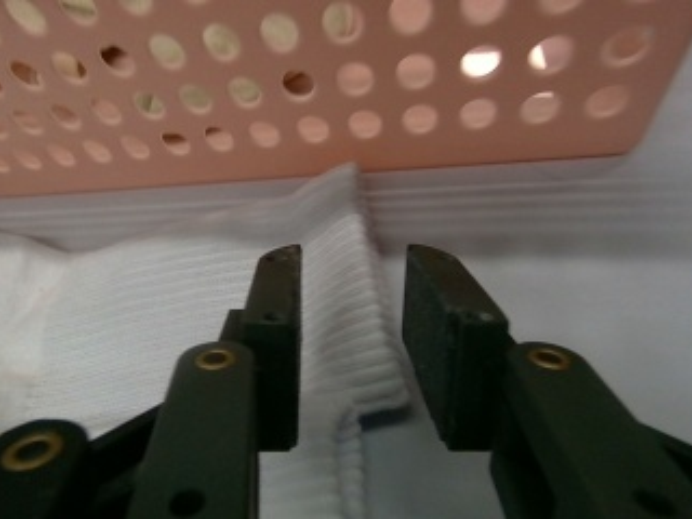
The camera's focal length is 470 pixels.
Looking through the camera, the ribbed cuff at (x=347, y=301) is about 11 cm away.
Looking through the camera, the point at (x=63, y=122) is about 14 cm away.
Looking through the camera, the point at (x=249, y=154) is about 15 cm away.
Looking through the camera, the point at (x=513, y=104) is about 12 cm away.
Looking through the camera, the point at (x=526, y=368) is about 7 cm away.
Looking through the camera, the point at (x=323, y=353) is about 10 cm away.
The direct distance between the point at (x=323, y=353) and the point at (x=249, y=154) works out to 8 cm.
